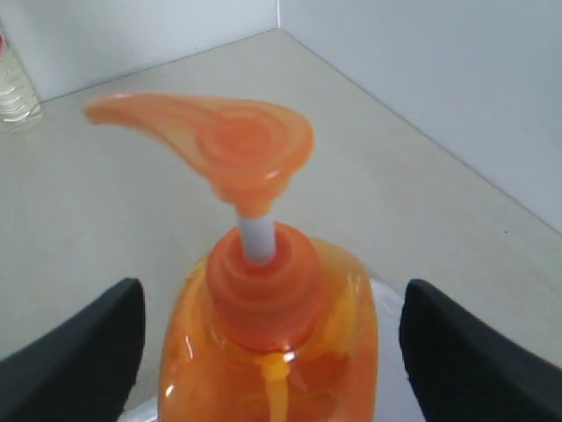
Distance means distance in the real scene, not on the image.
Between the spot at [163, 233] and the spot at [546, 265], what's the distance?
Roughly 35.9 cm
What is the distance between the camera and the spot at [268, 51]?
Roughly 68.2 cm
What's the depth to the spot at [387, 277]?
Roughly 38.8 cm
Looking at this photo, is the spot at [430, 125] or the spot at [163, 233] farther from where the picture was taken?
The spot at [430, 125]
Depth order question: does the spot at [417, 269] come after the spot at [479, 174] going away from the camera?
No
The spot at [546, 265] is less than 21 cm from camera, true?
No
